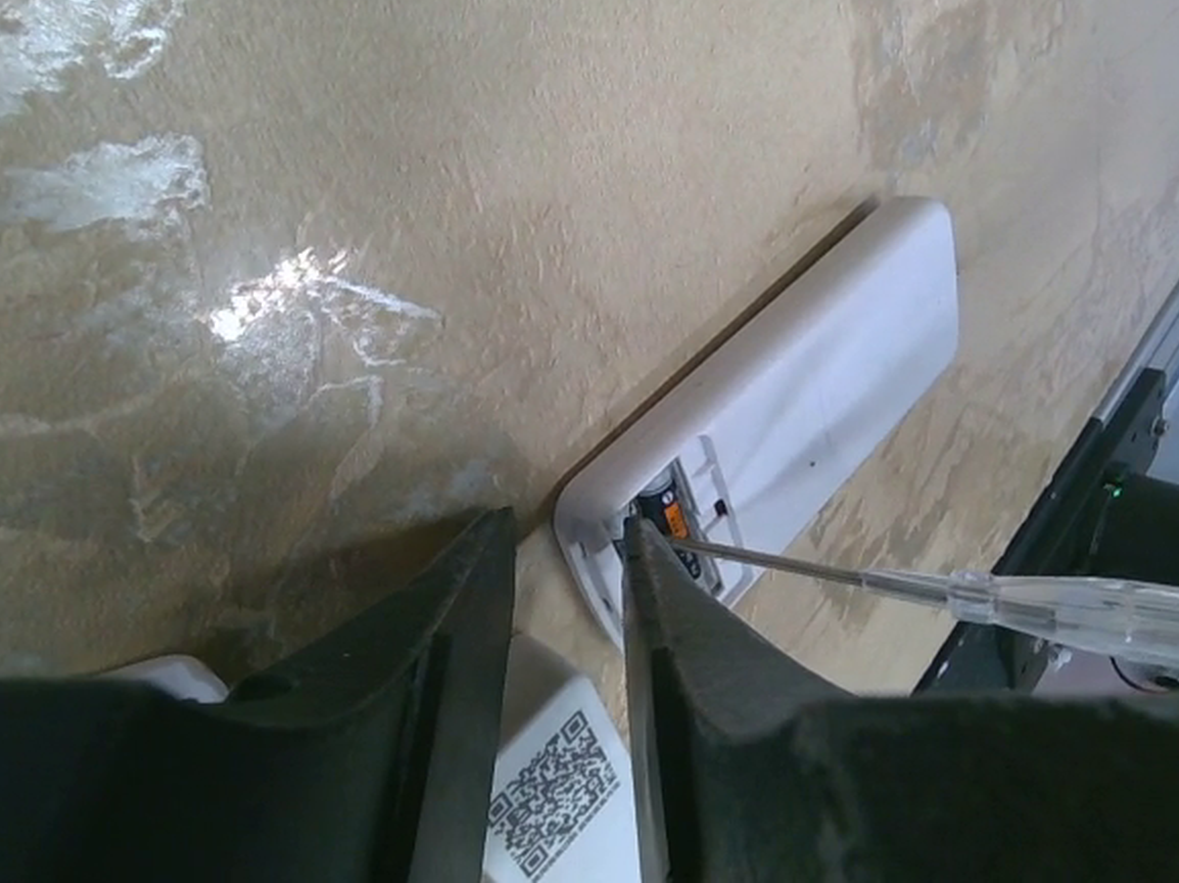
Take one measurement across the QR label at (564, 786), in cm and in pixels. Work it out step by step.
True size ≈ 2.4 cm
Endpoints: (507, 847), (600, 749)
Size in the image = √((600 - 507)² + (847 - 749)²) = 135 px
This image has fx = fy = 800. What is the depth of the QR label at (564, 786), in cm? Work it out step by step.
Depth = focal length · true size / size in the image = 800 · 2.4 / 135 = 14.2 cm
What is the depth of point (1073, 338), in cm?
36.7
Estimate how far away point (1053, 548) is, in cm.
38.9
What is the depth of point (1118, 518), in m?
0.399
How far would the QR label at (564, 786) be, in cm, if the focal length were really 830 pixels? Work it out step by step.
Depth = focal length · true size / size in the image = 830 · 2.4 / 135 = 14.8 cm
